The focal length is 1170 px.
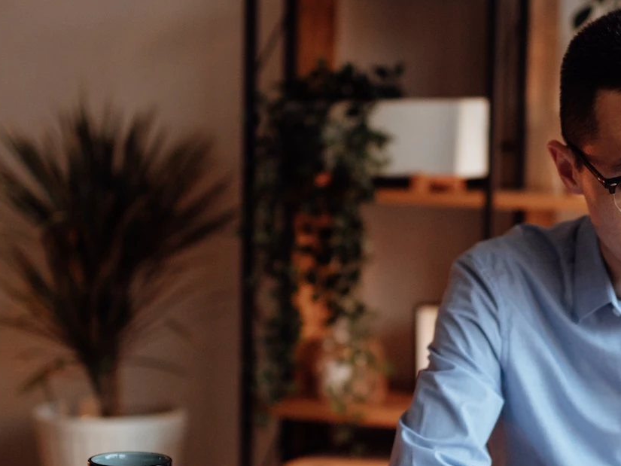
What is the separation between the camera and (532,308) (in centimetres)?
168

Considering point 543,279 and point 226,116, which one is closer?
point 543,279

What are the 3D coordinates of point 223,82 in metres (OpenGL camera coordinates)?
(-0.24, 0.43, -3.41)

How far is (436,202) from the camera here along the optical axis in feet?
9.25

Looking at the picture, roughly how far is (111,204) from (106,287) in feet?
0.72

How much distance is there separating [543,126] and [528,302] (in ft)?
4.48

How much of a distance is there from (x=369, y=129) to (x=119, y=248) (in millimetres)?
781

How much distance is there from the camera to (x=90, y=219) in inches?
123

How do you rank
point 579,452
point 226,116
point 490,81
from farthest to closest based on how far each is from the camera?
point 226,116, point 490,81, point 579,452

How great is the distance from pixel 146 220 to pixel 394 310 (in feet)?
2.34

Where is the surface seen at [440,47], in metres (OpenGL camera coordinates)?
(0.35, 0.50, -3.16)

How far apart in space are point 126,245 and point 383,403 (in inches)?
31.5

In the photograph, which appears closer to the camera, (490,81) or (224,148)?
(490,81)

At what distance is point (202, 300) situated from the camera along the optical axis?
3.45 metres

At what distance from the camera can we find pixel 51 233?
3.17 metres

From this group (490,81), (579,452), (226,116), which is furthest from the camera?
(226,116)

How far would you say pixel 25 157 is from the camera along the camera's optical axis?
3160 millimetres

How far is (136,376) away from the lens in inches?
140

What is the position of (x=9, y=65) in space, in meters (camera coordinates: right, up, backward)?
(-0.90, 0.50, -3.63)

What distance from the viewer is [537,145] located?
297 cm

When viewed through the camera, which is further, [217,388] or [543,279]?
[217,388]

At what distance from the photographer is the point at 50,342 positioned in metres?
3.63

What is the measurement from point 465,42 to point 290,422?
1116 millimetres
